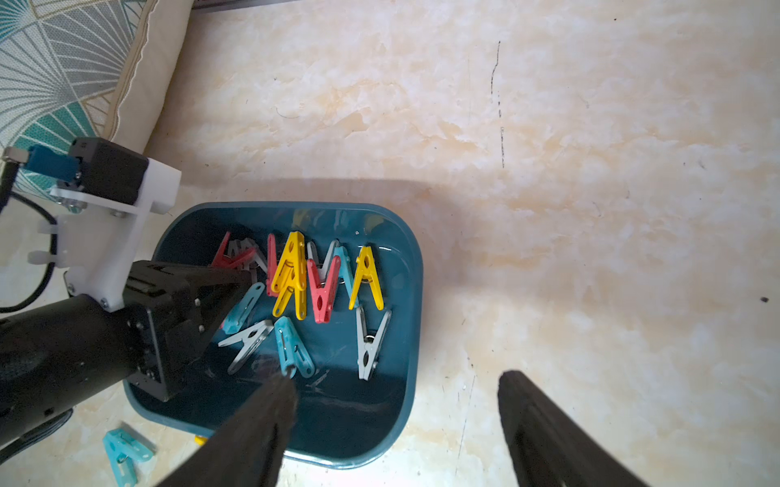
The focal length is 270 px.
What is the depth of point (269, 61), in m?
0.380
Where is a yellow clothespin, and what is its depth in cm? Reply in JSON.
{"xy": [367, 269], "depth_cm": 24.9}
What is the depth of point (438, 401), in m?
0.222
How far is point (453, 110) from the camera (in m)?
0.294
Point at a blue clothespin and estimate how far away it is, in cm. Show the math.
Position in the image: (293, 356)
Opposite edges: (275, 322), (301, 374)
Size in the image = sqrt((301 - 275)^2 + (374 - 322)^2) = 58 px
True size ≈ 5.0 cm
Distance = focal length * true size / size in the image = 270 * 5.0 / 58 = 23.3 cm
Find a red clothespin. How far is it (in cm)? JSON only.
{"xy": [323, 295], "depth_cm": 23.9}
